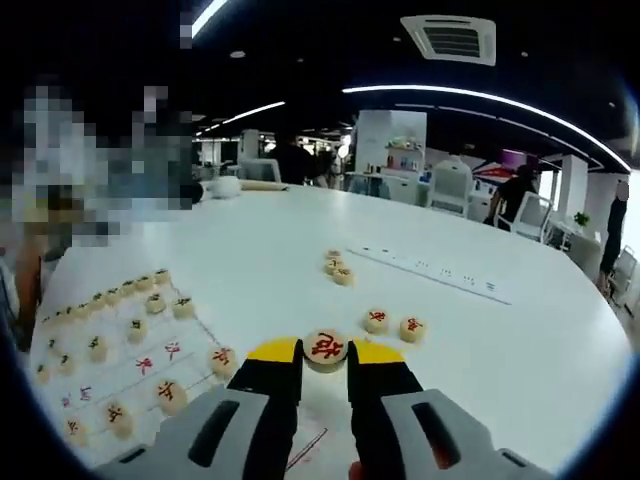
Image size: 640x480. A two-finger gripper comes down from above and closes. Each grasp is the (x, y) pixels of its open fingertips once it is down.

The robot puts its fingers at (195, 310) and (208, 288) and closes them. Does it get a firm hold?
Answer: No

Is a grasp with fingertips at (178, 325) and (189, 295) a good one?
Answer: Yes

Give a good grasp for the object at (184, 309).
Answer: [[171, 326], [194, 293]]

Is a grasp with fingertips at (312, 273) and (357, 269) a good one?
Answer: Yes

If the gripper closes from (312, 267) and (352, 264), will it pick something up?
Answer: Yes

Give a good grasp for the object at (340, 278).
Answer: [[308, 268], [357, 266]]

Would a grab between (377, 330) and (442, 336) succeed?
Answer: No

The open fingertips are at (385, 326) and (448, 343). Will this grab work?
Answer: No

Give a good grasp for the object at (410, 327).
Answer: [[398, 350], [416, 314]]

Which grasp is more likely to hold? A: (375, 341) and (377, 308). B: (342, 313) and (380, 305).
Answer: A

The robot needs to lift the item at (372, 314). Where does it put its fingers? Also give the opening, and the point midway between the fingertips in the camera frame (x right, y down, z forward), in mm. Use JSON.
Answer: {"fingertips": [[374, 305], [377, 344]], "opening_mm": 59, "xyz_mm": [53, 83, 200]}

